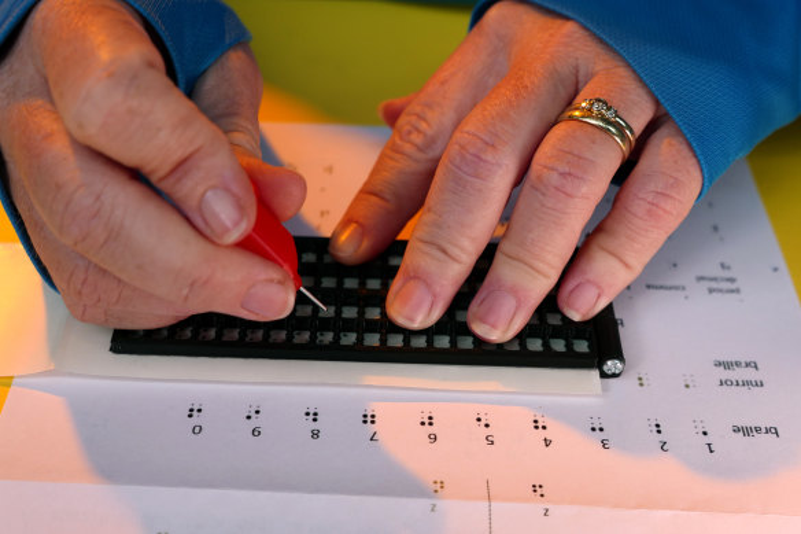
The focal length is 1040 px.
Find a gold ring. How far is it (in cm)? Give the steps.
Position in the image: (602, 121)
Opposite edges: (572, 105), (632, 139)
Apparent size = √((632 - 572)² + (139 - 105)²) = 69 px
True size ≈ 1.9 cm
Depth = focal length · true size / apparent size = 1040 · 1.9 / 69 = 28.6 cm
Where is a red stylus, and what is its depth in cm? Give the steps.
Position in the image: (276, 246)
Opposite edges: (257, 192), (324, 310)
Apparent size = √((324 - 257)² + (310 - 192)²) = 136 px
True size ≈ 3.5 cm
Depth = focal length · true size / apparent size = 1040 · 3.5 / 136 = 26.8 cm
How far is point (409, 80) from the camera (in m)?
0.38
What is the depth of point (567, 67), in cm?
30.5
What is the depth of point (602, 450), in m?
0.27
